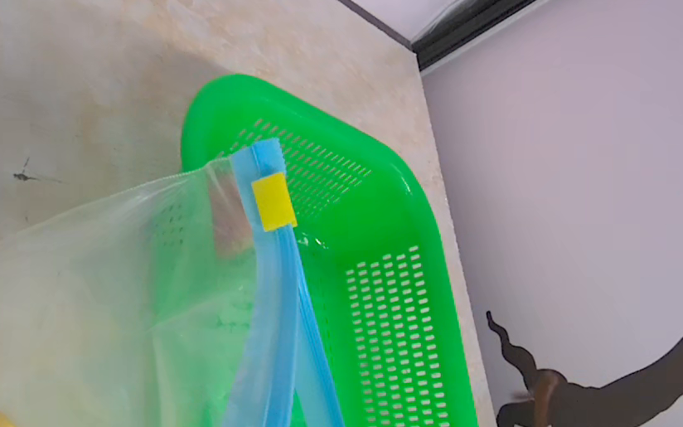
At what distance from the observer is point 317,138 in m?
0.413

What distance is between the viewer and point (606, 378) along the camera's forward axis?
0.695 m

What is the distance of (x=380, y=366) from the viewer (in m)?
0.489

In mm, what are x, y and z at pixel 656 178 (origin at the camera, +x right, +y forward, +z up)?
(346, 704, 29)

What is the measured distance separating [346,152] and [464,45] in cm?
48.3

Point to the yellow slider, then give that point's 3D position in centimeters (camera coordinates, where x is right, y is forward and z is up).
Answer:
(273, 201), at (-1.9, 15.1, 0.2)

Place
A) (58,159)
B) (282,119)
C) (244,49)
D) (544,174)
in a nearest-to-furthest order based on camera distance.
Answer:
1. (58,159)
2. (282,119)
3. (244,49)
4. (544,174)

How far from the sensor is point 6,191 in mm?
297

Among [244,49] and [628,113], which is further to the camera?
[628,113]

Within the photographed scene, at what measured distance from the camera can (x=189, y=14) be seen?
1.580ft

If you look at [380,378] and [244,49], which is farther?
[244,49]

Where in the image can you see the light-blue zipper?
(278, 378)

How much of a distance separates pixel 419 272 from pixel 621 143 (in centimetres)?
36.9

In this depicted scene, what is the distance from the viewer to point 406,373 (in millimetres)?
477

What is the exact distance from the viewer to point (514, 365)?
0.756 meters

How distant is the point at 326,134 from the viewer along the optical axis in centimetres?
41.8

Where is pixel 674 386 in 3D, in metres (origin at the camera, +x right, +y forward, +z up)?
(0.358, 0.658, -0.183)

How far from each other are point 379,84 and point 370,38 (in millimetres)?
60

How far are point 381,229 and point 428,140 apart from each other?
0.311 meters
